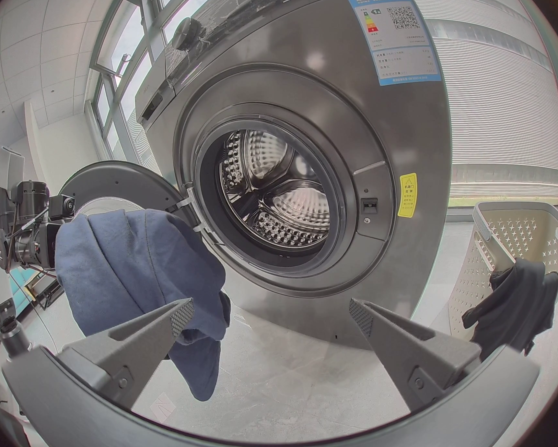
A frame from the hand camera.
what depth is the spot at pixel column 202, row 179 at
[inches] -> 13.2 in
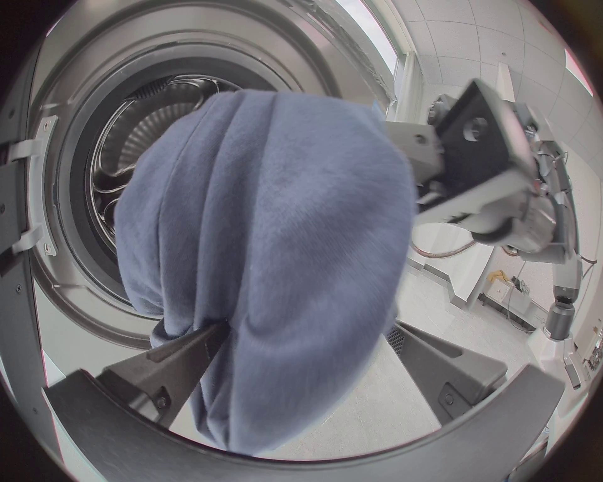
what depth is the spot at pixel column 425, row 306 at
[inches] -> 40.0 in
